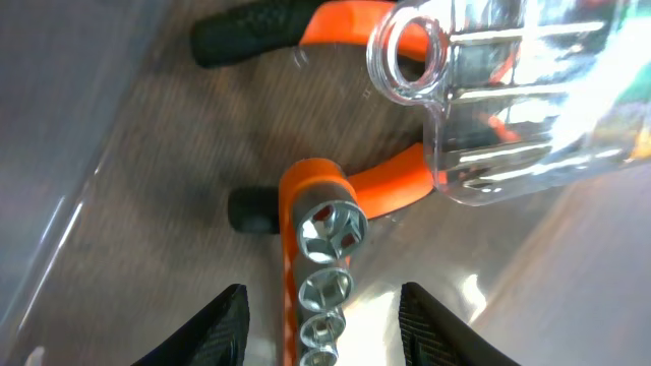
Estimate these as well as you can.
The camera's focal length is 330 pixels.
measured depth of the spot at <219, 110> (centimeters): 9.8
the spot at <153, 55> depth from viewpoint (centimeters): 8.9
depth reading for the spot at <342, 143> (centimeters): 11.0
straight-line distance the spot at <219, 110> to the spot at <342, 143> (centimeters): 4.0
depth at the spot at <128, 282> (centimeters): 10.9
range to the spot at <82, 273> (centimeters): 10.4
